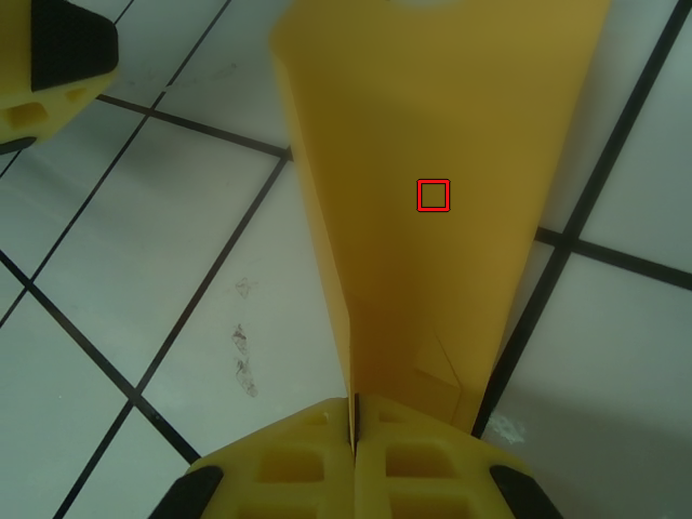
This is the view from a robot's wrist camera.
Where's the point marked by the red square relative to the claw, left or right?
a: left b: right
b: right
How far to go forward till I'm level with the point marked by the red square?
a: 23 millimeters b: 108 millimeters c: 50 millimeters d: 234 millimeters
c: 50 millimeters
